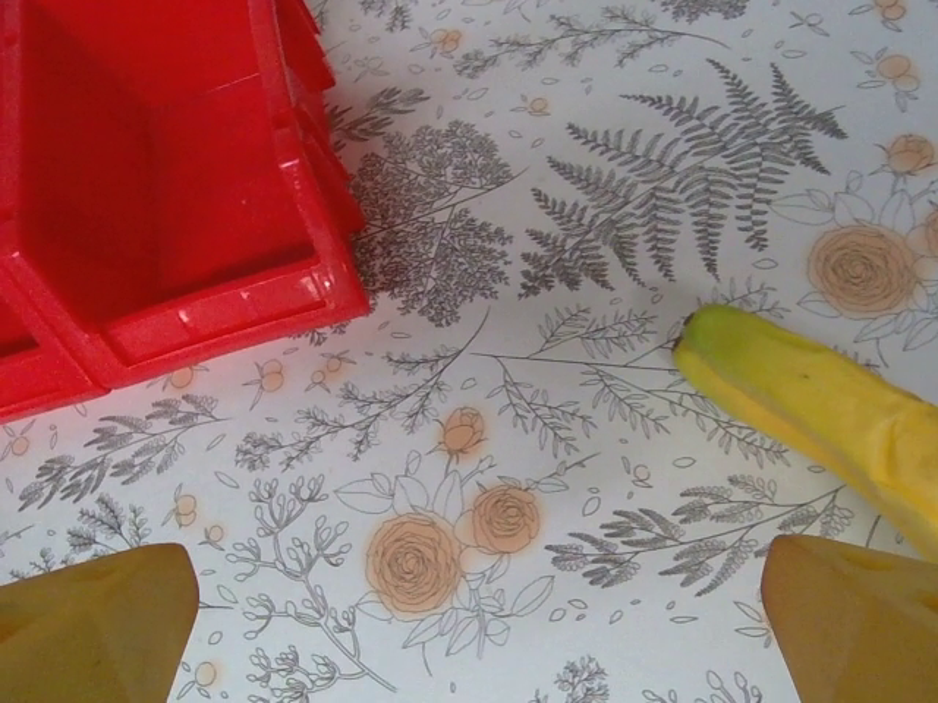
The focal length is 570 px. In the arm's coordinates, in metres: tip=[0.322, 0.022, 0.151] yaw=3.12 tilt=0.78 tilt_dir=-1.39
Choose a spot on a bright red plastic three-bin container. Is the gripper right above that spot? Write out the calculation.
Bright red plastic three-bin container: pixel (181, 216)
Where the gripper would land: (547, 553)
Error right in the picture ≈ -0.178 m
Error up in the picture ≈ 0.168 m
Picture right, in the arm's axes = (cos(yaw), sin(yaw)) = (cos(3.12), sin(3.12)) = (-1.000, 0.022)
Picture up, in the arm's axes = (-sin(yaw), cos(yaw)) = (-0.022, -1.000)
Move = error right × picture right + error up × picture up = -0.178 × (-1.000, 0.022) + 0.168 × (-0.022, -1.000) = (0.174, -0.172) m
New position = tip + move = (0.322, 0.022) + (0.174, -0.172) = (0.496, -0.150) m
Distance to move = √(0.174² + (-0.172)²) = 0.245 m
Lined up (within 0.02 m)? 0.245 ≥ 0.02, so no
